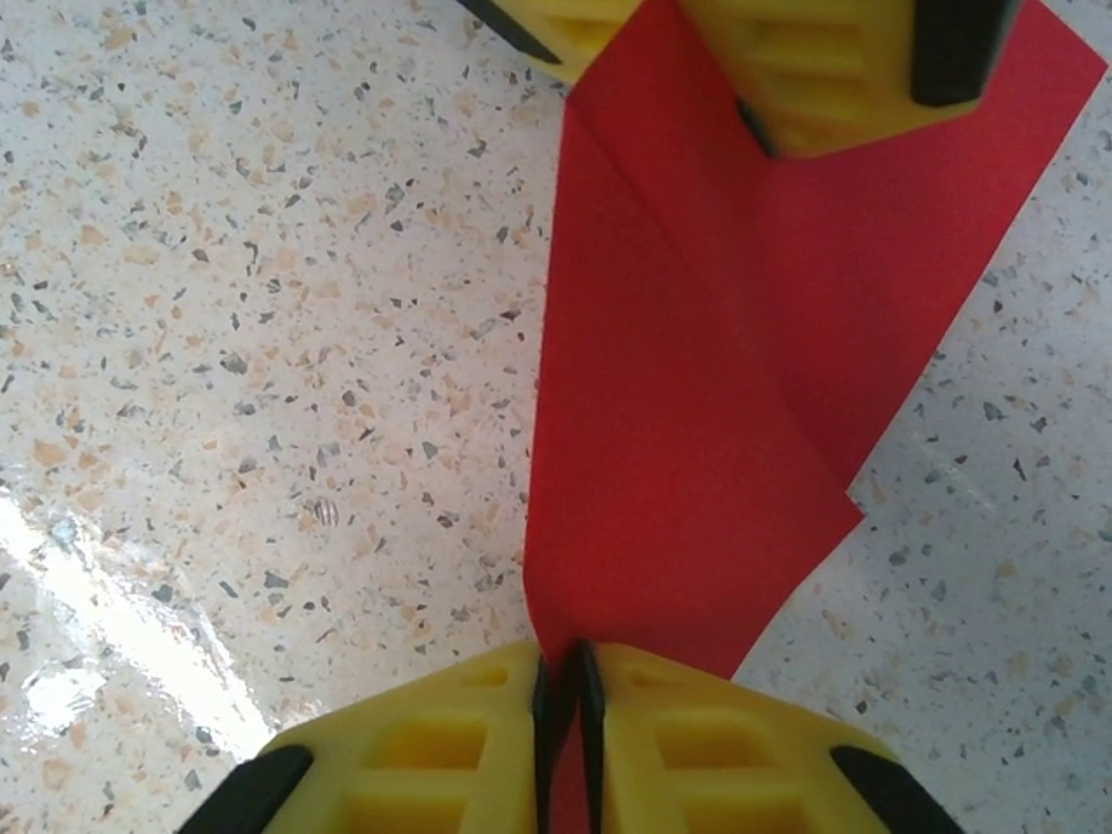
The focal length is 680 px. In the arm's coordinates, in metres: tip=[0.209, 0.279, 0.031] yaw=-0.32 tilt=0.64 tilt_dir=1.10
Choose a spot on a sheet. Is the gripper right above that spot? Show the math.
Sheet: at (695, 400)
Where the gripper would land: (565, 671)
Offset right in the picture ≈ 0.025 m
Offset up in the picture ≈ 0.042 m
Picture right, in the arm's axes = (cos(yaw), sin(yaw)) = (cos(-0.32), sin(-0.32)) = (0.949, -0.315)
Picture up, in the arm's axes = (-sin(yaw), cos(yaw)) = (0.315, 0.949)
Move = offset right × picture right + offset up × picture up = 0.025 × (0.949, -0.315) + 0.042 × (0.315, 0.949) = (0.037, 0.032) m
Target = tip + move = (0.209, 0.279) + (0.037, 0.032) = (0.246, 0.311) m
Length of the move = √(0.037² + 0.032²) = 0.049 m
Lined up (within 0.02 m)? 0.049 ≥ 0.02, so no
